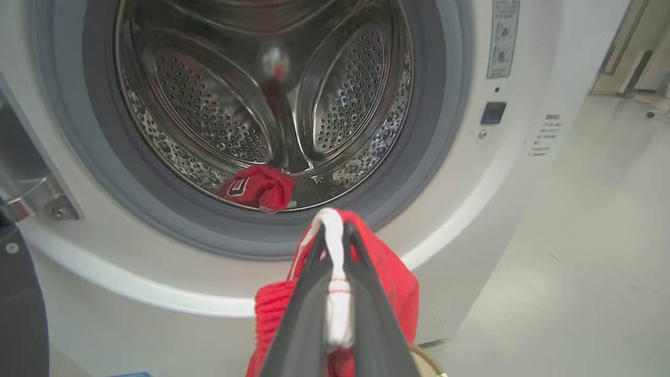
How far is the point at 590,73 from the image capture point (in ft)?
0.682

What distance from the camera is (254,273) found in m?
0.277

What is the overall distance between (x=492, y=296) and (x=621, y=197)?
2.912ft

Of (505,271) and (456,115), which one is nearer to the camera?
(456,115)

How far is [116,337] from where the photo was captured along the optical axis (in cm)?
25.8

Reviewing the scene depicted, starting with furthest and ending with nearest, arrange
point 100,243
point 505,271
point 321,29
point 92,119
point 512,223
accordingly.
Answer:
point 505,271, point 321,29, point 512,223, point 100,243, point 92,119

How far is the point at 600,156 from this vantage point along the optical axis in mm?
1262

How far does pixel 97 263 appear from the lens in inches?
8.70

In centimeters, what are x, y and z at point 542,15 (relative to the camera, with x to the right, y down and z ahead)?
(15.6, -12.5, 18.2)

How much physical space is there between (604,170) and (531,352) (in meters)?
1.188

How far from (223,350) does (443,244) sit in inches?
11.48

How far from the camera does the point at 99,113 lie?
171 millimetres

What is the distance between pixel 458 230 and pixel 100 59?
0.346 m

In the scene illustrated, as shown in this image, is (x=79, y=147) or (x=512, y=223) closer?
(x=79, y=147)

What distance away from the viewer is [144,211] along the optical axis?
210 mm

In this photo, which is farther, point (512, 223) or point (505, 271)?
point (505, 271)

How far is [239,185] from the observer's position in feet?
1.049

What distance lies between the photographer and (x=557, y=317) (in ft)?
1.715

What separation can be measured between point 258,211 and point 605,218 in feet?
3.744

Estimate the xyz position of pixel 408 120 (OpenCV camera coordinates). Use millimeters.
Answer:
(76, -63, 259)

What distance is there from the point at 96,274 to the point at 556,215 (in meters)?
1.129

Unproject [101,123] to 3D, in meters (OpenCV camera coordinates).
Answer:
(-0.160, -0.042, 0.172)

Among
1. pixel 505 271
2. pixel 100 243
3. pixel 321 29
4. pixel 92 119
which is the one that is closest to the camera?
pixel 92 119
